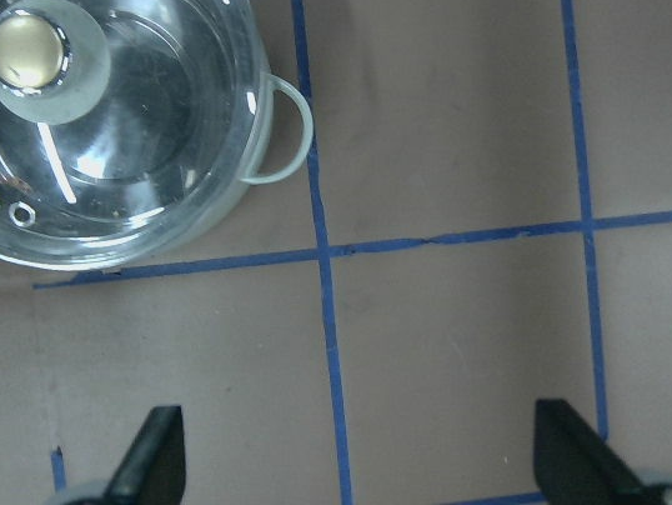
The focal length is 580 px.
Suppose the pot handle at pixel (x=280, y=85) stays put and the lid at pixel (x=89, y=64) gets nudged away from it. Seen from the camera, does the lid at pixel (x=89, y=64) slide right or left?
Answer:
Left.
Starting at the middle of the photo, does the path to the lid at pixel (x=89, y=64) head away from or towards the left border?
Answer:
Towards.
